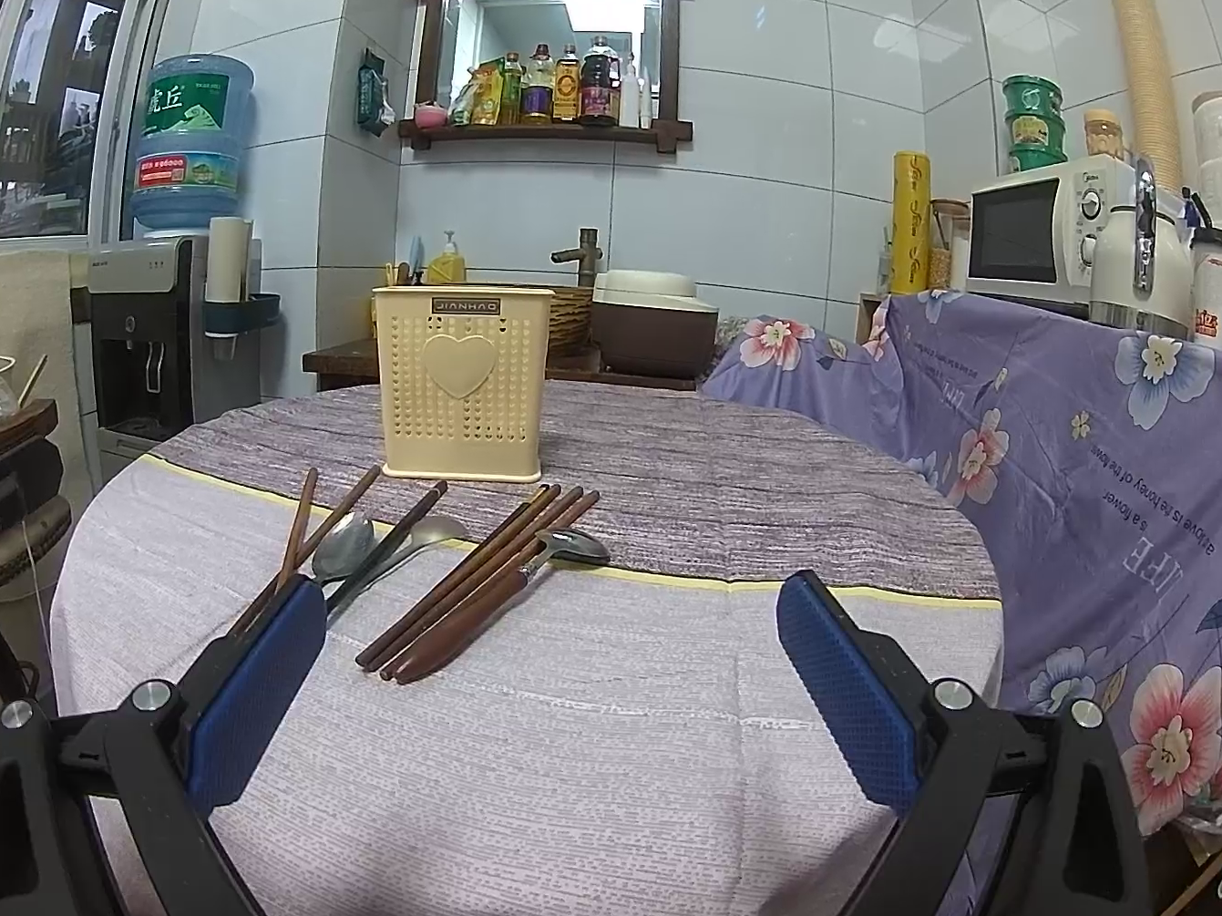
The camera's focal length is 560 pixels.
Determine whether the cream perforated utensil holder located at (459, 353) is narrower than 7 centimetres. Reply YES or NO.
Answer:
NO
Say the depth of the cream perforated utensil holder located at (459, 353).
Answer:
The camera sees the cream perforated utensil holder located at (459, 353) at a depth of 42.9 centimetres.
